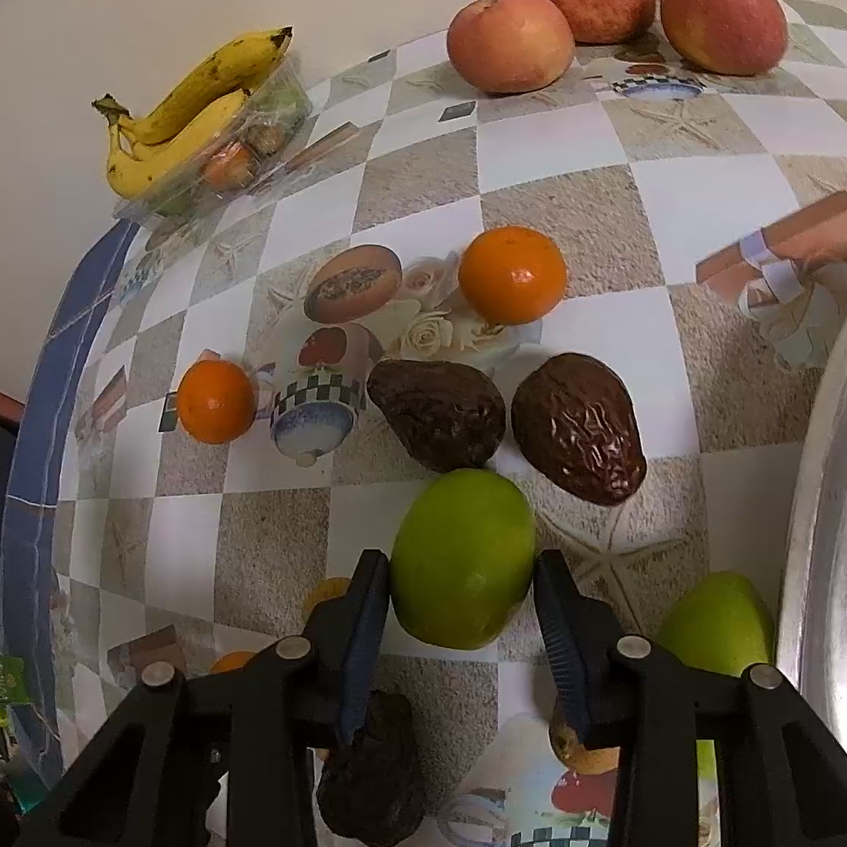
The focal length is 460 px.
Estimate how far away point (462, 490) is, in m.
0.115
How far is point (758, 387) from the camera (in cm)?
11.9
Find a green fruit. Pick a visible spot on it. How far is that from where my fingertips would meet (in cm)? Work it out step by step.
Where the fingertips would meet: at (461, 571), depth ≈ 12.9 cm
Green fruit: at (460, 564), depth ≈ 10.4 cm
Forward = object depth - fingertip depth = 10.4 - 12.9 = -2.5 cm
Right of the fingertips ≈ 0.0 cm
Down from the fingertips ≈ -0.9 cm
Straight-line distance = √(forward² + right² + down²) = √((-2.5)² + 0.0² + (-0.9)²) = 2.7 cm
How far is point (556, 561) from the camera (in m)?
0.108
